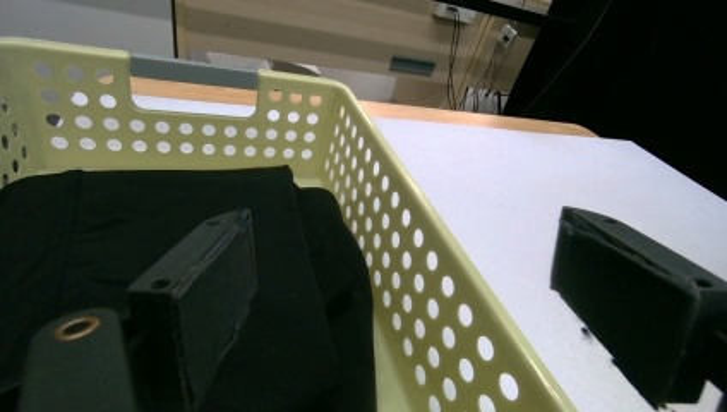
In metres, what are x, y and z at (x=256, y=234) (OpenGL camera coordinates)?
(-0.061, -0.016, -0.210)

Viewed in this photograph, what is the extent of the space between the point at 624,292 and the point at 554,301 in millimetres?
228

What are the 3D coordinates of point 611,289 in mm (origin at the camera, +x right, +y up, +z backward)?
(52, -17, -77)

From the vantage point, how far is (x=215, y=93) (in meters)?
0.445

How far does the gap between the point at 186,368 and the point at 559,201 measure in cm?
42.0

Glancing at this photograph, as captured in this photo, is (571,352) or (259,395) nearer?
(259,395)

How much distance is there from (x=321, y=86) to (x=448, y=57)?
146.9cm

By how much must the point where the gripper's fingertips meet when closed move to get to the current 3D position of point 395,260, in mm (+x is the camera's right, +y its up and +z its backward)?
(7, -22, -88)

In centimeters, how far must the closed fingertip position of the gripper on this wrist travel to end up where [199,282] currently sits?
6.1

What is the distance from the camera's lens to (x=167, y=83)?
436 mm

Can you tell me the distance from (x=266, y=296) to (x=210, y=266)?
0.115 metres

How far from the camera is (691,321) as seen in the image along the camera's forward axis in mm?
60

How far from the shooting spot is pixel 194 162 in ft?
0.915

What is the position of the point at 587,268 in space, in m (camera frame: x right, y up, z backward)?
(0.050, -0.014, -0.084)

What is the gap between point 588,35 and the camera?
1.312 m

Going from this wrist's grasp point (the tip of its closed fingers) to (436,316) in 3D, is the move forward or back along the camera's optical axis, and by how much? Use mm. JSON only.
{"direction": "forward", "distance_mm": 54}

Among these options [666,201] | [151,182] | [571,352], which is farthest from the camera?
[666,201]

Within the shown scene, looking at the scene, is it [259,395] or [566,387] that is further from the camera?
[566,387]

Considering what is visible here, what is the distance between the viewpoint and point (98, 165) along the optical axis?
0.256 meters

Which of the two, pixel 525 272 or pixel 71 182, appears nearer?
pixel 71 182

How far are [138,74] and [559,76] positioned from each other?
150.1cm

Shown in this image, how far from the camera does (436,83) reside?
1.767 meters

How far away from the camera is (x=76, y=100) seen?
233 millimetres

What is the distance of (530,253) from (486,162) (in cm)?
15.0

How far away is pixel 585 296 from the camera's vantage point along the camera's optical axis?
3.34 inches

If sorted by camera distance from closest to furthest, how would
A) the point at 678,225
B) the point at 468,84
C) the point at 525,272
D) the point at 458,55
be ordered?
the point at 525,272
the point at 678,225
the point at 458,55
the point at 468,84

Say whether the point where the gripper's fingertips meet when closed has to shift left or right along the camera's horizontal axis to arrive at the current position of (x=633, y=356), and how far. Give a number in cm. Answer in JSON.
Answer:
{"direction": "right", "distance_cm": 4.3}
